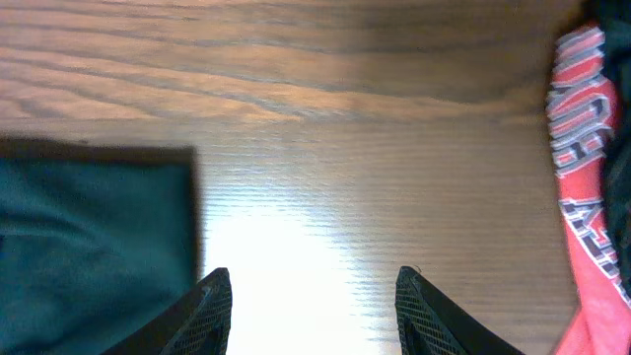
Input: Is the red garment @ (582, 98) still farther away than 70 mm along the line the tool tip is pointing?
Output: yep
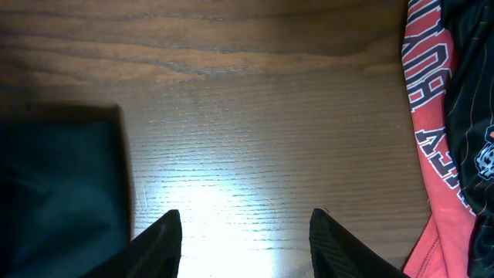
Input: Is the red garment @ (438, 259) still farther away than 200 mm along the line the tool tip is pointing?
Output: nope
